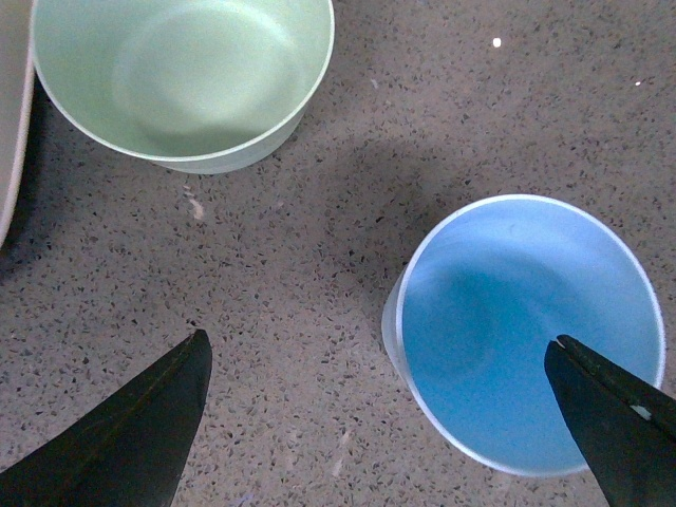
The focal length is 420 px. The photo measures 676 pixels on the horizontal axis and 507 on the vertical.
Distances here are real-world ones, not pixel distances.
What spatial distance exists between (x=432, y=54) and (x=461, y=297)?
13.2cm

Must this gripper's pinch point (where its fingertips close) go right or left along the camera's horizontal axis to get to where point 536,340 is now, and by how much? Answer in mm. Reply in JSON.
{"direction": "right", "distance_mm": 67}

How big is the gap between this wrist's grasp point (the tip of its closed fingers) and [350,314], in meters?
0.094

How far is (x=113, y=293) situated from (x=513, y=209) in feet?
0.556

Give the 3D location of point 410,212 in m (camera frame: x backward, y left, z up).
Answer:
(-0.208, -0.036, 0.023)

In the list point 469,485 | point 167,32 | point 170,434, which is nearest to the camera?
point 170,434

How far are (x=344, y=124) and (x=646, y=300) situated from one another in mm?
150

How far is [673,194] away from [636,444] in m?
0.202

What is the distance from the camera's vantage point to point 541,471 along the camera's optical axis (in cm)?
10.7

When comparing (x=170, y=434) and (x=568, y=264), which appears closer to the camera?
(x=170, y=434)

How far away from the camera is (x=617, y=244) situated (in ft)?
0.408

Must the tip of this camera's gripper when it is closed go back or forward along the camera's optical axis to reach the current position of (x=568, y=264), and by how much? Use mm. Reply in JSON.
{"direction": "forward", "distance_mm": 38}

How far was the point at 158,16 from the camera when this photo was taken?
207mm

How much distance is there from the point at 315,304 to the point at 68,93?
0.131 metres

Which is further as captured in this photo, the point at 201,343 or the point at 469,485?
the point at 469,485

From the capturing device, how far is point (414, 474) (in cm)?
18.4

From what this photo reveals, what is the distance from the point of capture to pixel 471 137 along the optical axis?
218 millimetres

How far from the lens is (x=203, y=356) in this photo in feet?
0.315

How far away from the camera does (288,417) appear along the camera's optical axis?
0.606 feet

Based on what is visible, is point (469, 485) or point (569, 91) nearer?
point (469, 485)

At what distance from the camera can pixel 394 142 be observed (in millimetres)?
214

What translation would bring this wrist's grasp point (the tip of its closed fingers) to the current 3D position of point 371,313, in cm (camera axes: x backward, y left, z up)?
(-9.5, -0.7, -0.4)

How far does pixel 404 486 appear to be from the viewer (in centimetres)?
18.3

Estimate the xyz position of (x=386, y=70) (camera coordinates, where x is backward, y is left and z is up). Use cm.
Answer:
(-22.2, -2.6, 10.0)

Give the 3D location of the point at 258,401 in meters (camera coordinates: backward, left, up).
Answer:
(-0.185, 0.035, -0.063)

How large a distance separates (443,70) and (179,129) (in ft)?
0.460

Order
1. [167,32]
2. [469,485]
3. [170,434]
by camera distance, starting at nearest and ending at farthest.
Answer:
[170,434] → [469,485] → [167,32]
